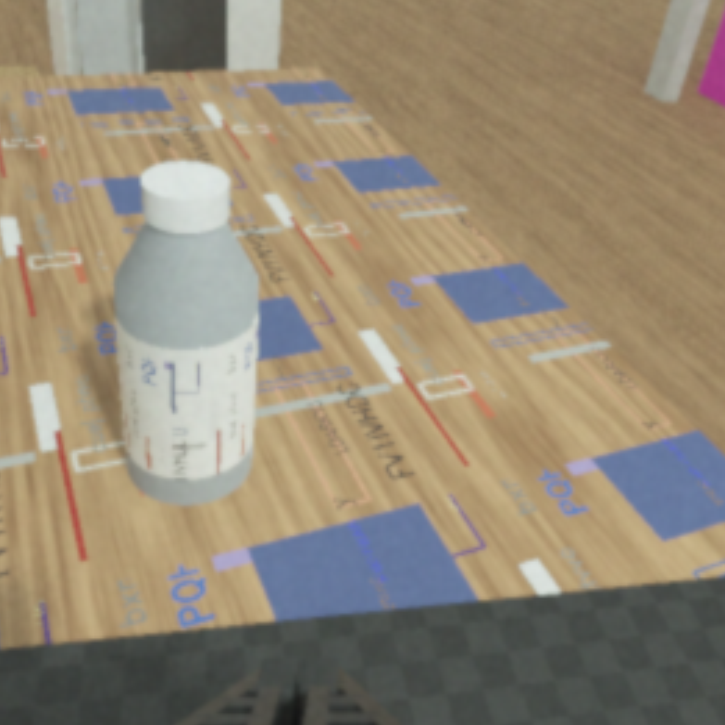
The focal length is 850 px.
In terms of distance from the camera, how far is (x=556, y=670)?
0.31 metres

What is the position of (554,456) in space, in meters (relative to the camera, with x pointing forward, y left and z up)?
(0.404, -0.091, -0.045)

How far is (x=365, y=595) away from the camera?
331 mm

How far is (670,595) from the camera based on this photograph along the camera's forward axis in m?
0.34

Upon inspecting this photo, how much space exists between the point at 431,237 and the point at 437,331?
0.11 m

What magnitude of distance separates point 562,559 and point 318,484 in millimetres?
108

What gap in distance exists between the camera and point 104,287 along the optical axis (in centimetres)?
47.8

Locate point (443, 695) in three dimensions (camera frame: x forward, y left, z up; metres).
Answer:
(0.299, -0.028, -0.115)

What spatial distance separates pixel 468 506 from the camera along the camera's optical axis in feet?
1.22

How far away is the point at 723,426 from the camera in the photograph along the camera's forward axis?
1.59 meters

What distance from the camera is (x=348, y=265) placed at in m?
0.53

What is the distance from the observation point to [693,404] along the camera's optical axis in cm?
163.2
